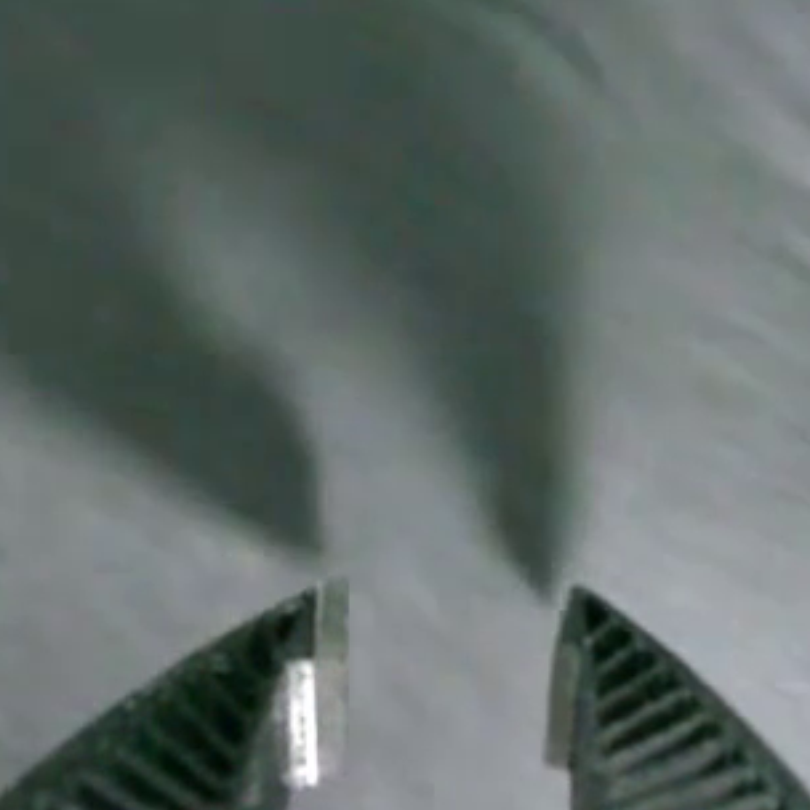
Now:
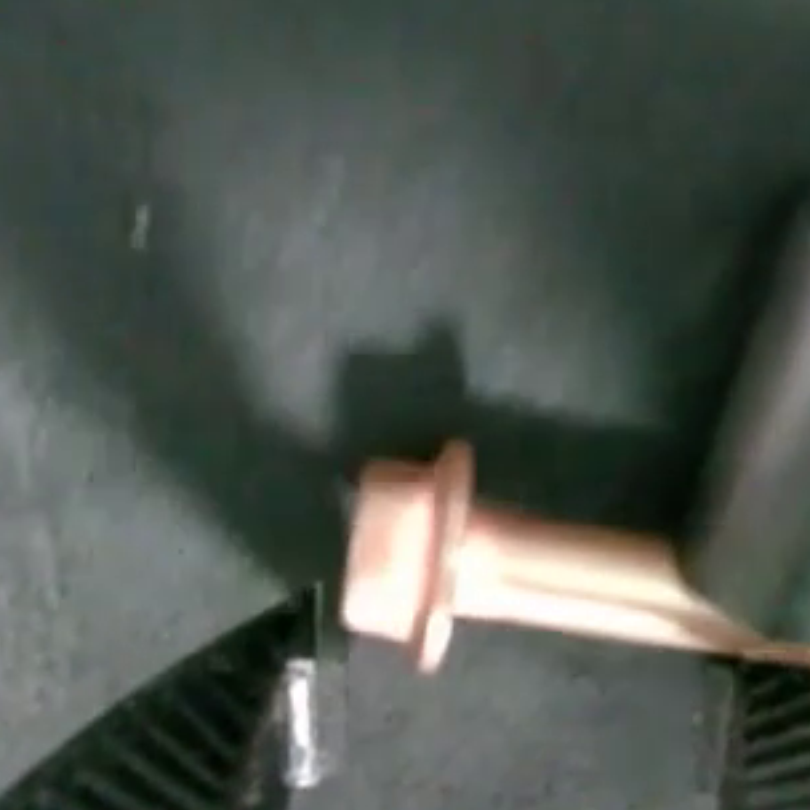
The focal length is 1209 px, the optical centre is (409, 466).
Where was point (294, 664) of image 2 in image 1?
on the gripper
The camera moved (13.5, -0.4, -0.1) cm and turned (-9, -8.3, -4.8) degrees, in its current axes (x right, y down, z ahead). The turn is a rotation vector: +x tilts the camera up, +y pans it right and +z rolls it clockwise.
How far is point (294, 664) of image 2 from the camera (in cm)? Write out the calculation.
Match in image 1: it moves with the camera, so can't triangulate
Estimated depth: about 11.5 cm
